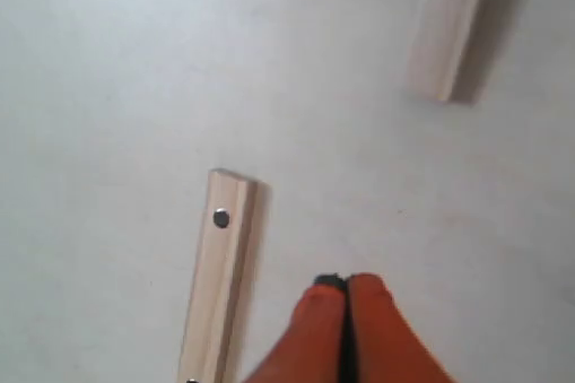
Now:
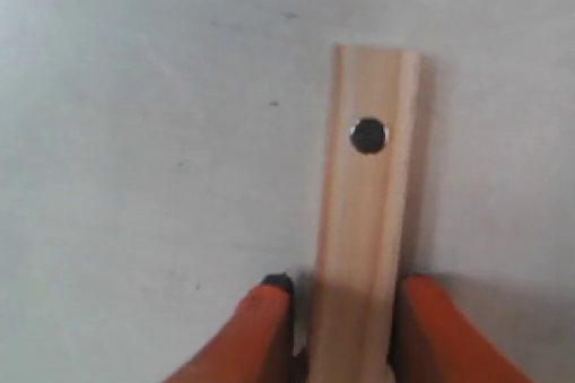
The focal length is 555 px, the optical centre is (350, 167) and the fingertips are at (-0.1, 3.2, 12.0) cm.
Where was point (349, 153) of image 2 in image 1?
[211, 226]
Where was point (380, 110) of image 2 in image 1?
[225, 206]
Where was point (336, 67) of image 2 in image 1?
[208, 182]
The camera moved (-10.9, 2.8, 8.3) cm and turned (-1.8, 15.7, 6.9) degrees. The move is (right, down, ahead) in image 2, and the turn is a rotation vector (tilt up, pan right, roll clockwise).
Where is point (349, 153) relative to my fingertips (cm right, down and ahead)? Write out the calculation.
Same point in image 1: (211, 226)
Lens distortion: small
Corrected for the turn = (211, 226) rotated by (1.8, -15.7, -6.9) degrees = (42, 242)
Parallax in x = 42 − 349 = -307 px
Pixels from centre = 42 − 350 = -308 px
Depth = (focal length × move right − pixels from centre × move ahead) ÷ parallax = (555 × (-10.9) − (-308) × 8.3) ÷ (-307) = (-6049.5 − (-2556.4)) ÷ (-307) = -3493.1 ÷ (-307) = 11.4 cm
Right of the camera = (x − centre x) × depth ÷ focal length = (349 − 350) × 11.4 ÷ 555 = 0.0 cm
Down from the camera = (y − centre y) × depth ÷ focal length = (153 − 167) × 11.4 ÷ 555 = -0.3 cm
Offset = (right, down, depth) − fingertips = (0.0, -0.3, 11.4) − (-0.1, 3.2, 12.0) = (0.1, -3.5, -0.6) cm
Between the fingers? no
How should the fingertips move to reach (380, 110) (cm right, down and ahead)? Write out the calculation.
Same point in image 1: (225, 206)
Lens distortion: small
Corrected for the turn = (225, 206) rotated by (1.8, -15.7, -6.9) degrees = (56, 218)
Parallax in x = 56 − 380 = -324 px
Pixels from centre = 56 − 350 = -294 px
Depth = (focal length × move right − pixels from centre × move ahead) ÷ parallax = (555 × (-10.9) − (-294) × 8.3) ÷ (-324) = (-6049.5 − (-2440.2)) ÷ (-324) = -3609.3 ÷ (-324) = 11.1 cm
Right of the camera = (x − centre x) × depth ÷ focal length = (380 − 350) × 11.1 ÷ 555 = 0.6 cm
Down from the camera = (y − centre y) × depth ÷ focal length = (110 − 167) × 11.1 ÷ 555 = -1.1 cm
Offset = (right, down, depth) − fingertips = (0.6, -1.1, 11.1) − (-0.1, 3.2, 12.0) = (0.7, -4.3, -0.9) cm
Between the fingers? no
